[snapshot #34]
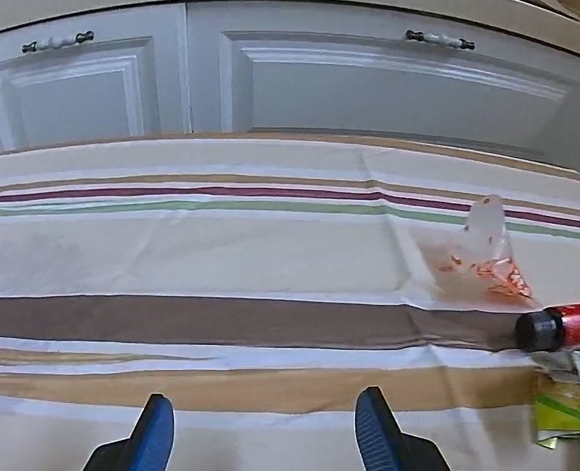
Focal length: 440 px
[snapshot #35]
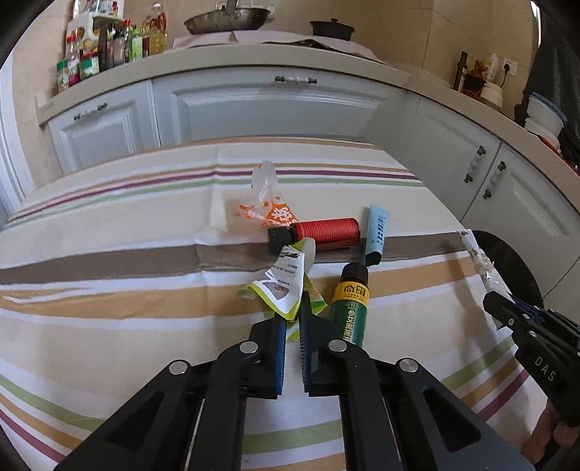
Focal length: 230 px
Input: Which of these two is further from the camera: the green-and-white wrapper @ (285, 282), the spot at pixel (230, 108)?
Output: The spot at pixel (230, 108).
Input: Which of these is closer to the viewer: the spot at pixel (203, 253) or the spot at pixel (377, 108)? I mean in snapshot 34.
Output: The spot at pixel (203, 253).
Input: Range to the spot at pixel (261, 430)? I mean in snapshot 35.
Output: 3.4 inches.
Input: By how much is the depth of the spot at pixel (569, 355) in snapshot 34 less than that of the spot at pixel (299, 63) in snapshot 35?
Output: 13.0 inches.
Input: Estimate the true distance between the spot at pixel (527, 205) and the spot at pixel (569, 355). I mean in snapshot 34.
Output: 8.2 inches.
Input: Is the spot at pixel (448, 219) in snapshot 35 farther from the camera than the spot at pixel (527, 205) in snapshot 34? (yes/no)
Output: No.
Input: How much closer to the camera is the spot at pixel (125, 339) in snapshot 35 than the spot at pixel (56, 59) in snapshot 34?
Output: 18.3 inches.
